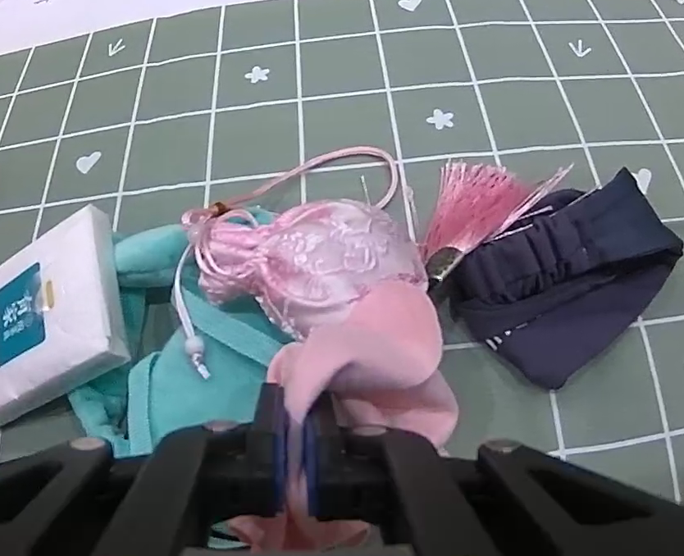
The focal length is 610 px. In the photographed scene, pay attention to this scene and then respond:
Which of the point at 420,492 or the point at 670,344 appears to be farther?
the point at 670,344

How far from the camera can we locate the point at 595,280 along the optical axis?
0.231 m

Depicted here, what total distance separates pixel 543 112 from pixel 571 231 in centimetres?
10.3

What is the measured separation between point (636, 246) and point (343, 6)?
23.0 centimetres

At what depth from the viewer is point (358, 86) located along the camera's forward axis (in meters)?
0.314

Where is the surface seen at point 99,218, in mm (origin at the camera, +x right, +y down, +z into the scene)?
(-98, -24, 235)

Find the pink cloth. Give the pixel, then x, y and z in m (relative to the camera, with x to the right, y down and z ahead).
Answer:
(373, 351), at (0.007, 0.016, 0.138)

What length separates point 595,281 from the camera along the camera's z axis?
0.231 metres

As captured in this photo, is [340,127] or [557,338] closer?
[557,338]

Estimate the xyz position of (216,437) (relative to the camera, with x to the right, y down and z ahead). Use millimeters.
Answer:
(-21, 27, 101)

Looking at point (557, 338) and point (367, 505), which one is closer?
point (367, 505)

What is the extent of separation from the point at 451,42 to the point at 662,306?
18.4 cm

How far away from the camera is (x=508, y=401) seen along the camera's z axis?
0.749 feet

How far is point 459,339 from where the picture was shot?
241mm

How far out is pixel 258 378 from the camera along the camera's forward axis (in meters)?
0.206

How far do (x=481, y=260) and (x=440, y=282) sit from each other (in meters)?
0.017

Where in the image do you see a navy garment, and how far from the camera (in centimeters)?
(570,293), 22.8 centimeters

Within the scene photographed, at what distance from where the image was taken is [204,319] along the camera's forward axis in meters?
0.211

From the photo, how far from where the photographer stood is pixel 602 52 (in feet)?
1.033
